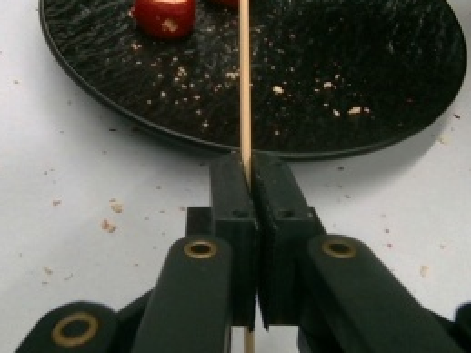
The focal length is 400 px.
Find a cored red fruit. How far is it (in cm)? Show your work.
Location: (164, 2)
Edge pixels: (131, 10), (193, 10)
Size in the image = 193 - 131 = 62 px
Physical size ≈ 2.9 cm
Depth = focal length · physical size / size in the image = 400 · 2.9 / 62 = 18.7 cm
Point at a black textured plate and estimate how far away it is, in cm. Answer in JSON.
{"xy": [360, 46], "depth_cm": 20.1}
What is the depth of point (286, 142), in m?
0.14
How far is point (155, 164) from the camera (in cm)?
16.0
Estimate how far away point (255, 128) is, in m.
0.15
